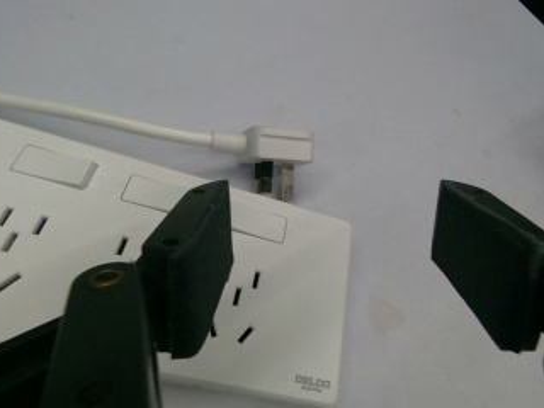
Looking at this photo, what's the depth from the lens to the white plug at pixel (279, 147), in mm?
The white plug at pixel (279, 147) sits about 186 mm away.
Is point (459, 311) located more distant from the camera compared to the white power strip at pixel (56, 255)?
yep
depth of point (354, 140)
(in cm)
The depth is 24.4 cm.
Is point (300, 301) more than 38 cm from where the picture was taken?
nope
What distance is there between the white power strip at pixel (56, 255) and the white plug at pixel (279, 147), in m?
roughly 0.106 m
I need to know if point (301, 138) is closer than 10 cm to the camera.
nope
